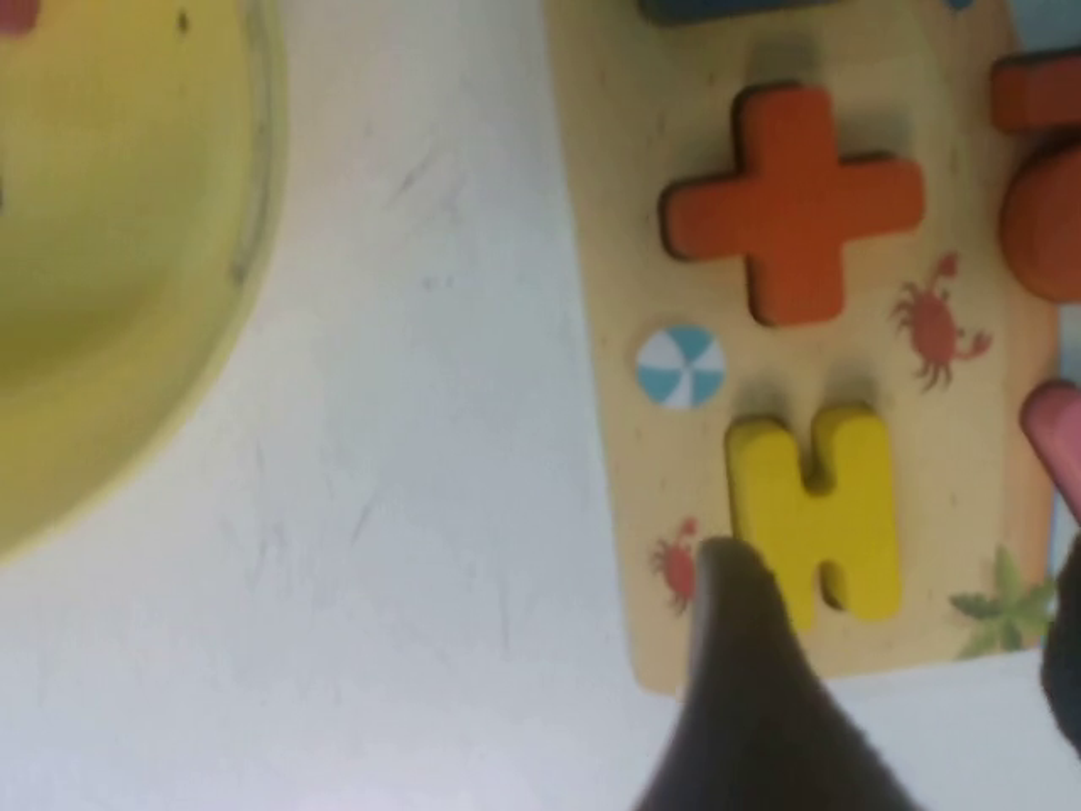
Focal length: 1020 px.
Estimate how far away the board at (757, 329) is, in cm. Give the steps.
True span ≈ 6.6 cm
Endpoints: (593, 351), (1027, 294)
Span in pixels = √((1027 − 593)² + (351 − 294)²) = 438 px
Depth = focal length × true span / span in pixels = 1020 × 6.6 / 438 = 15.4 cm
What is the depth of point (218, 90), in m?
0.141
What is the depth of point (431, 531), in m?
0.163
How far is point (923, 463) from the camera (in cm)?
16.0
